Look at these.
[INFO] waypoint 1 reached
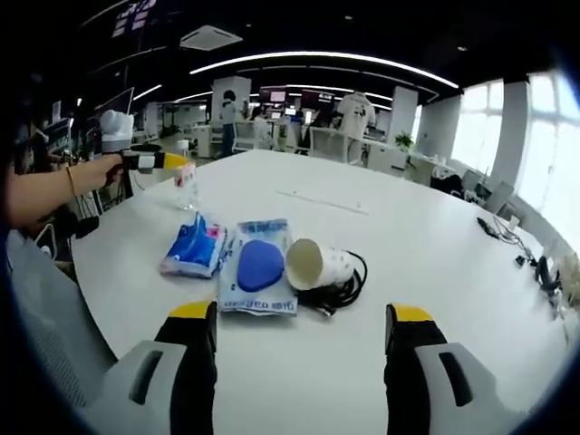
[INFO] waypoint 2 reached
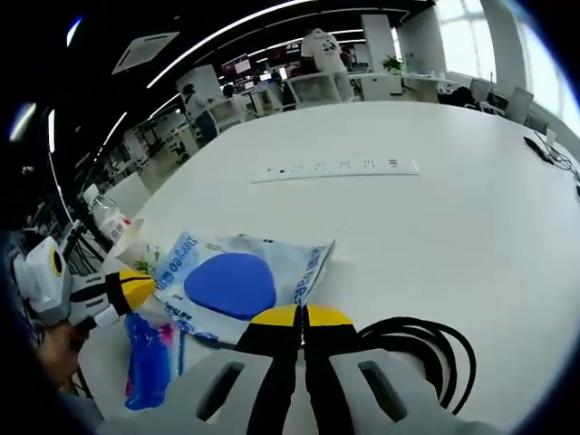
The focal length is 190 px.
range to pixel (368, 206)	23.1 cm
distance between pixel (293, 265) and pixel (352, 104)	72.9 cm
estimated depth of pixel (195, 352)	14.0 cm
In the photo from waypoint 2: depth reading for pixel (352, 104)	65.0 cm
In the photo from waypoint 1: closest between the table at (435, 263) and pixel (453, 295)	pixel (453, 295)
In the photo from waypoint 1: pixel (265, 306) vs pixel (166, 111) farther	pixel (166, 111)
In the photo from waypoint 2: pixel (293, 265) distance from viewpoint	18.2 cm
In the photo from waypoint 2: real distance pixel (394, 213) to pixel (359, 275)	9.4 cm
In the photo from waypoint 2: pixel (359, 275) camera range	17.0 cm
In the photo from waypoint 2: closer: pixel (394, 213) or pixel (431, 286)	pixel (431, 286)
